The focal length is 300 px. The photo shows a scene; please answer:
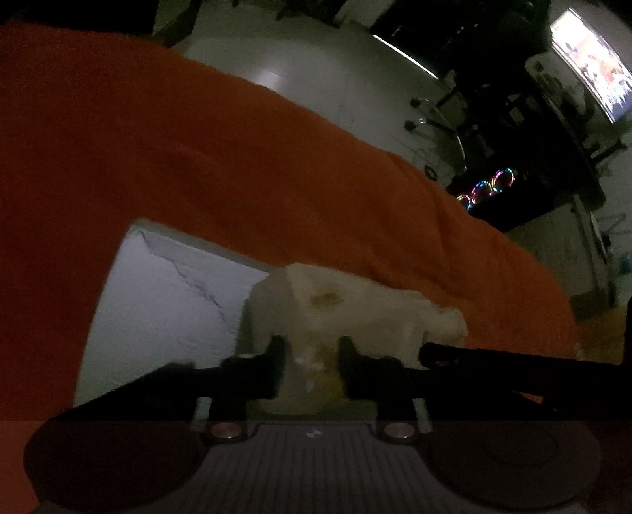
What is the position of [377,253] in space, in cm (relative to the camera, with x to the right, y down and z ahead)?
(7.3, -2.3, 33.2)

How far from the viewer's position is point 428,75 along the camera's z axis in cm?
206.4

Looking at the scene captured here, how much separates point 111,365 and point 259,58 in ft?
4.695

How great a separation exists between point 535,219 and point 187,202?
128.1cm

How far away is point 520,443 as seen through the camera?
1.87 inches

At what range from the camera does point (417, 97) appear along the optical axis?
1.680m

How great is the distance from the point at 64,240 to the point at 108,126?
0.133 m

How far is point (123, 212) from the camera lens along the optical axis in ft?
0.691

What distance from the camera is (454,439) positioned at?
0.055 metres

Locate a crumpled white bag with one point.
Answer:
(356, 312)

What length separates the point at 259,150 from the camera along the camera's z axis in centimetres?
30.1

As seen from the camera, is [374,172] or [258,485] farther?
[374,172]

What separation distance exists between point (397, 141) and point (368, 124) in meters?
0.173

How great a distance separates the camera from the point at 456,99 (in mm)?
1776

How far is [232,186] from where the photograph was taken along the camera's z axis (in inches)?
10.67

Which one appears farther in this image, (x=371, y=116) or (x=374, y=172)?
(x=371, y=116)

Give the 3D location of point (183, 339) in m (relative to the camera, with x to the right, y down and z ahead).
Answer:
(-0.084, 0.042, 0.174)

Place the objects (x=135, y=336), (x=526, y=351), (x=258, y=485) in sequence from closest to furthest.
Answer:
(x=258, y=485), (x=135, y=336), (x=526, y=351)
